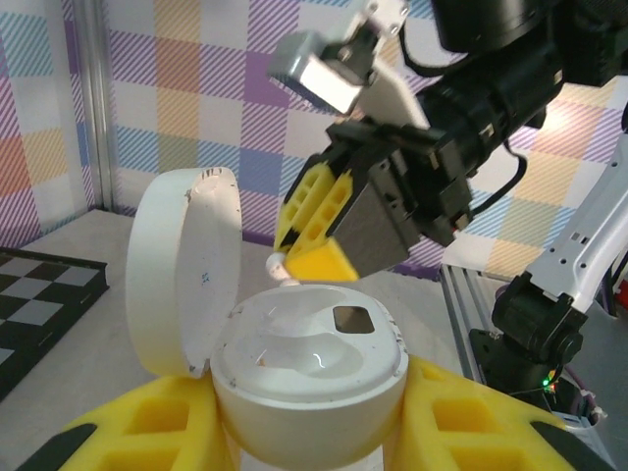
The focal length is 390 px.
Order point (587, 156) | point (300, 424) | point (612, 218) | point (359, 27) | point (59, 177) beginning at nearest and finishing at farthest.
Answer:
point (300, 424) → point (359, 27) → point (612, 218) → point (587, 156) → point (59, 177)

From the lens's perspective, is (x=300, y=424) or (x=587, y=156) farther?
(x=587, y=156)

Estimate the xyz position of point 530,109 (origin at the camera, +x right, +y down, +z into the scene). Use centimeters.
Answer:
(13.1, -7.5, 22.6)

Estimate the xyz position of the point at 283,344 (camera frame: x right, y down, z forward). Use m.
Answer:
(-0.005, 0.021, 0.073)

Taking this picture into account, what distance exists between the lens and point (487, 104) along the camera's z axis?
0.217m

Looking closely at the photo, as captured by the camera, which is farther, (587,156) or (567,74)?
(587,156)

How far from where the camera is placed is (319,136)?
730mm

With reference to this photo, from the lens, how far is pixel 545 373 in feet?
1.468

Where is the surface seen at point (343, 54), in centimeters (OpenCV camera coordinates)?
(1.6, -8.1, 17.1)

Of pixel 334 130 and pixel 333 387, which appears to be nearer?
pixel 333 387

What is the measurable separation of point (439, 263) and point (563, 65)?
23.22 inches

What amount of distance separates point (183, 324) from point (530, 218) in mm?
791

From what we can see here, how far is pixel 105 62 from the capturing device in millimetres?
733

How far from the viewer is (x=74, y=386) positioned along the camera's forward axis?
16.08 inches

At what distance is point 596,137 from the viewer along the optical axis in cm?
64.8

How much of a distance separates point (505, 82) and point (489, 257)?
61.8 centimetres

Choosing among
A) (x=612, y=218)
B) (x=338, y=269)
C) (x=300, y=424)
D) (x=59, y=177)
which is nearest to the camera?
(x=300, y=424)

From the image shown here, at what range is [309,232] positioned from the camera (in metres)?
0.212

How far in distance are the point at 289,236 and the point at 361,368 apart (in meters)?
0.165

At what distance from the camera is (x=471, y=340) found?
1.857 feet

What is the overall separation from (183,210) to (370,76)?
0.147 m

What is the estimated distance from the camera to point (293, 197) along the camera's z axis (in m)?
0.238

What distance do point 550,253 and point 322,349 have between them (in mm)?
441
